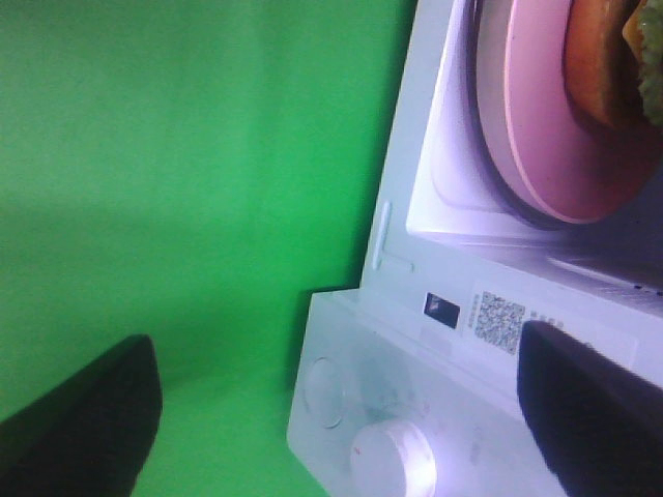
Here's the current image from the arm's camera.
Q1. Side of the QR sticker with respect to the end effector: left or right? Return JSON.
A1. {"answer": "right"}

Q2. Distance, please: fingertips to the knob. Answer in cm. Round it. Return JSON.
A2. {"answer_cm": 12}

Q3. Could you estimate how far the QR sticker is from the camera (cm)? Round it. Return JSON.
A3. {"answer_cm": 20}

